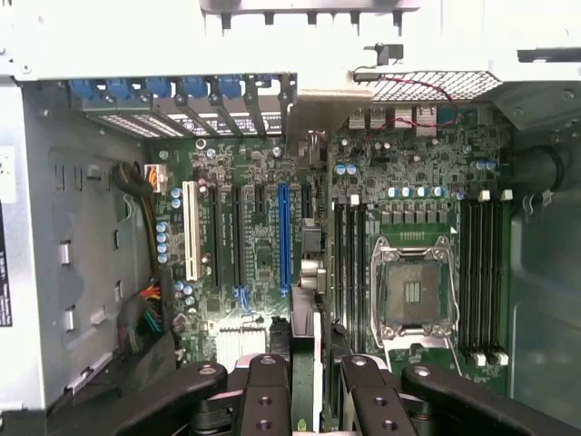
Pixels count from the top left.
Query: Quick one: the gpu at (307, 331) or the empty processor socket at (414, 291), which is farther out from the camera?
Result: the empty processor socket
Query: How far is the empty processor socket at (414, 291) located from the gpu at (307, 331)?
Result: 224 millimeters
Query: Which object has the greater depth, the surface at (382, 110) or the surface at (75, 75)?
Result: the surface at (382, 110)
